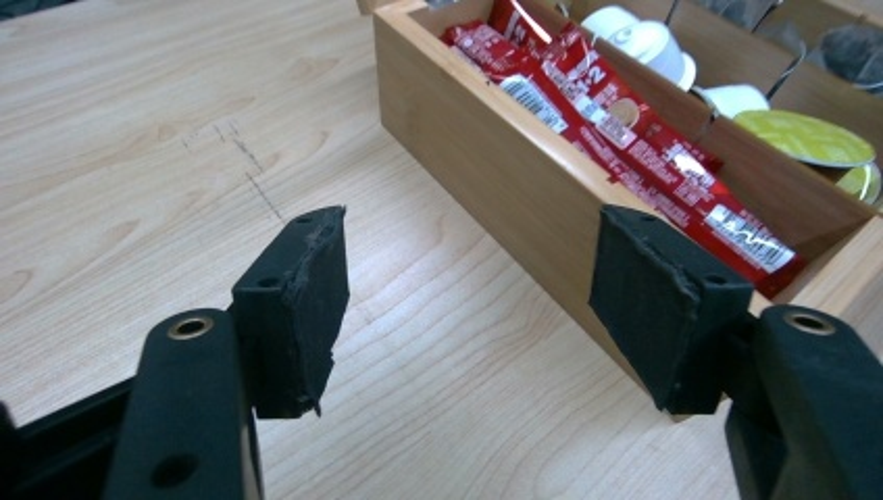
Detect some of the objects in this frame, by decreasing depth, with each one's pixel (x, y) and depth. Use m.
- red snack packet: [507, 65]; 0.201 m
- wooden box: [542, 198]; 0.191 m
- red snack packet: [696, 201]; 0.186 m

